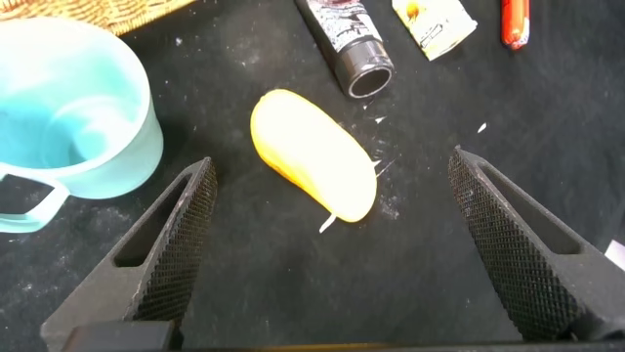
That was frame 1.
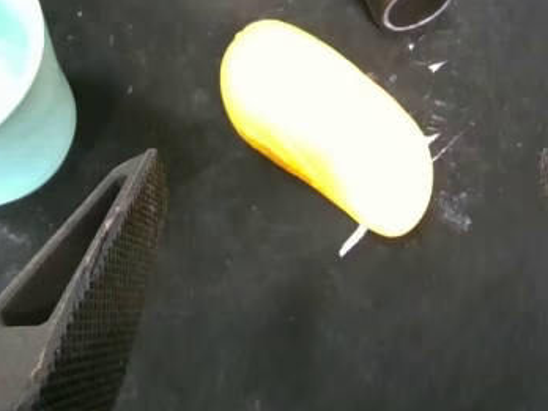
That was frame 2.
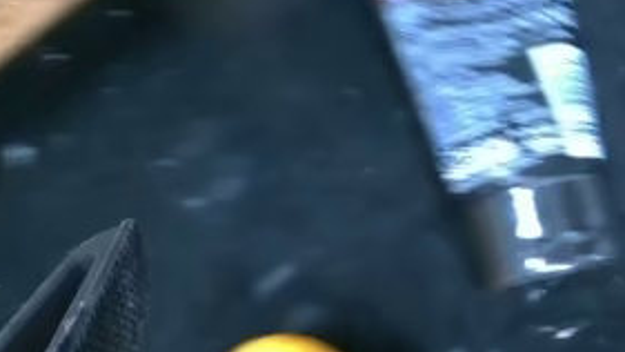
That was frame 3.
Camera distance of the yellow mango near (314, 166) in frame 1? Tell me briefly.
The range from the camera to the yellow mango near (314, 166) in frame 1 is 23.0cm.
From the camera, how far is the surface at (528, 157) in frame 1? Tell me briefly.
Looking through the camera, the surface at (528, 157) in frame 1 is about 35.5cm away.
